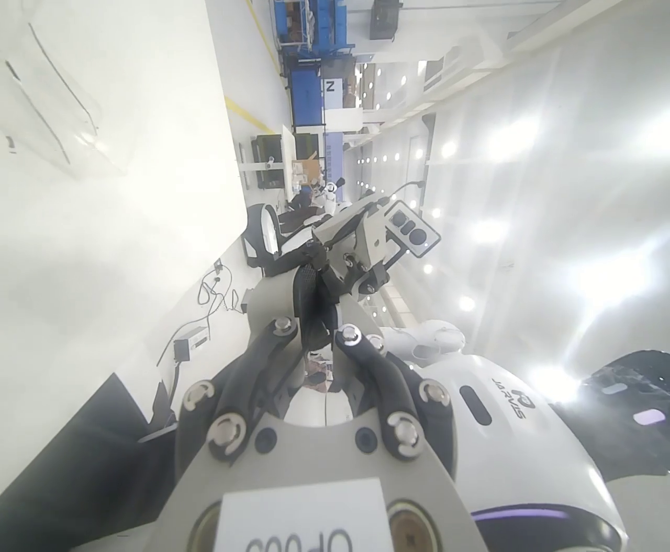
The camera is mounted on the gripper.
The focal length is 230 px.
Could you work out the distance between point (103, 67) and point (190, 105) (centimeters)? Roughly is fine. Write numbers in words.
nineteen centimetres
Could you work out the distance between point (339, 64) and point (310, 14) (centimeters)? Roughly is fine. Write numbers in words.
one hundred six centimetres
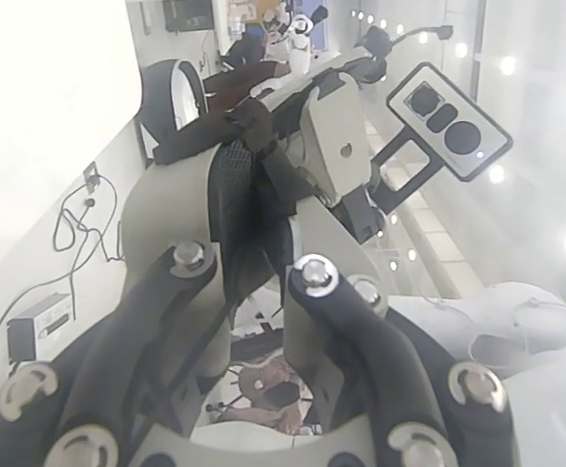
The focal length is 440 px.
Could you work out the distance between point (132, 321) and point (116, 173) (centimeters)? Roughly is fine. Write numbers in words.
two hundred twenty-seven centimetres
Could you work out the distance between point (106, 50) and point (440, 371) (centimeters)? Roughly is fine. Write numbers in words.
fifty-nine centimetres
